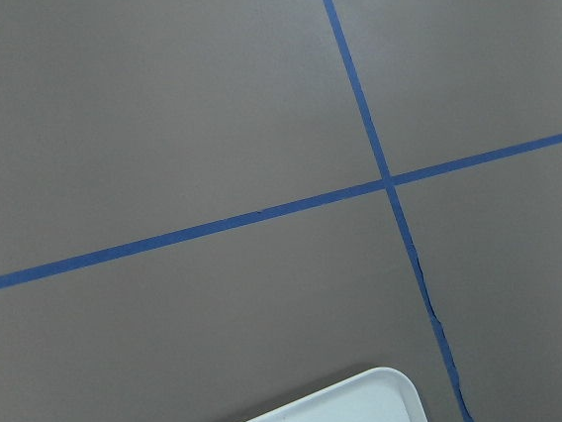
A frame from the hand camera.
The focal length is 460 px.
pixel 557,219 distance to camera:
48.8 centimeters
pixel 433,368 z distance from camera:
42.4 centimeters
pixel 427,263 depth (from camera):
44.5 centimeters
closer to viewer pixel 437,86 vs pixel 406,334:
Pixel 406,334
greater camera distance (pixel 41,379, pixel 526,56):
Pixel 526,56
